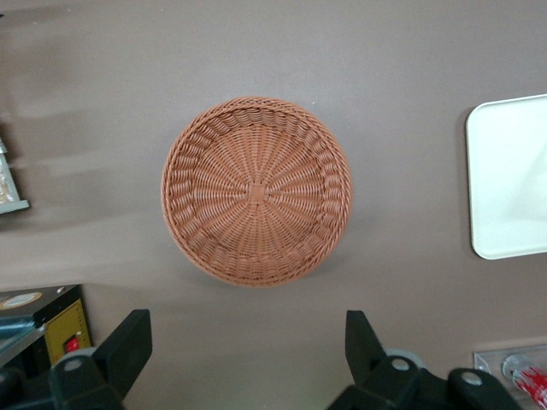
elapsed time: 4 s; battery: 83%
I'd like to know the distance between the basket at <256, 190> and the tray at <508, 178>. (Unit: mm) Number only.
Answer:
425
need distance pixel <409, 341> to pixel <514, 342>
(Unit: mm) Number only.
Answer:
193
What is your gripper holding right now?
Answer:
Nothing
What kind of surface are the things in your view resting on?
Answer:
A plain grey surface
the depth at pixel <210, 114> (mm)? Number only.
Answer:
487
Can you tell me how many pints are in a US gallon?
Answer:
There are 8 pints in a US gallon.
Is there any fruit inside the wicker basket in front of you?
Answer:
No, the wicker basket is empty.
Distance of the tray at <508, 178> from the lens (mm)? Number only.
Answer:
558
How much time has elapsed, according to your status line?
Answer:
4 seconds
